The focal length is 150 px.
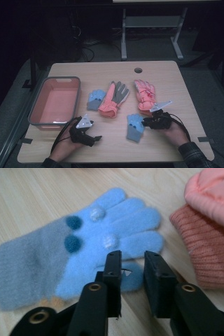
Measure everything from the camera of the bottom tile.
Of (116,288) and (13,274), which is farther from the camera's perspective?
(13,274)

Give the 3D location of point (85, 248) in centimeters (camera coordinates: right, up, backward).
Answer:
(-2.3, 0.3, -13.0)

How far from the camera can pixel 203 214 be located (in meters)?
0.089

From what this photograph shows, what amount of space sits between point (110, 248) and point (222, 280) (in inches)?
3.08

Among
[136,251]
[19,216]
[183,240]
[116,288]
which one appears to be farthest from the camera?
[19,216]

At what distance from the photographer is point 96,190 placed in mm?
154

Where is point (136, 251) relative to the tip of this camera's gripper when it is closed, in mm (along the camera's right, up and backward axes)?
(6, 7, -9)

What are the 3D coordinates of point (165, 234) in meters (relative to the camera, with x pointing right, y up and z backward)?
(0.044, 0.015, -0.122)

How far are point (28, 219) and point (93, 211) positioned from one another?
67mm

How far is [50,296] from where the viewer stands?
118 millimetres

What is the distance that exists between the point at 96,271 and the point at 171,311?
6.4 centimetres

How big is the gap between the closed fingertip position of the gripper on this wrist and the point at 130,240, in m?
0.021

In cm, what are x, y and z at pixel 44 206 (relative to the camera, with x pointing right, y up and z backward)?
(-6.9, 4.7, -15.8)

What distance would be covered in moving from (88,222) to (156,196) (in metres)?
0.067

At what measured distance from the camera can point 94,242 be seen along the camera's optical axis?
13.1 centimetres

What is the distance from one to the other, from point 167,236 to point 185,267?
1.13 inches

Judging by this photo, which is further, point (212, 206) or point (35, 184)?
point (35, 184)

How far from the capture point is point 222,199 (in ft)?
0.251

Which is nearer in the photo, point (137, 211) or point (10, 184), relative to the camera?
point (137, 211)

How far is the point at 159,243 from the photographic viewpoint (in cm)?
12.0

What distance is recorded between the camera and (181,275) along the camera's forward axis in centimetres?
10.8

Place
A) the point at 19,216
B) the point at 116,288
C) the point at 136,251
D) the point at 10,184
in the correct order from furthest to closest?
the point at 10,184, the point at 19,216, the point at 136,251, the point at 116,288

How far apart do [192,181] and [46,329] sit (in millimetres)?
115

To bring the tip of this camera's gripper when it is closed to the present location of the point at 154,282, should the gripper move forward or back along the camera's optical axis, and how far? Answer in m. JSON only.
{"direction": "back", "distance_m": 0.041}

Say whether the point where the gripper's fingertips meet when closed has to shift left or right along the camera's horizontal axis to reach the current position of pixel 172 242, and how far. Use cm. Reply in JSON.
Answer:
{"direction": "right", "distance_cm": 3.5}

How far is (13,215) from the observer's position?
0.160m

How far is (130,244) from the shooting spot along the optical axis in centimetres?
12.4
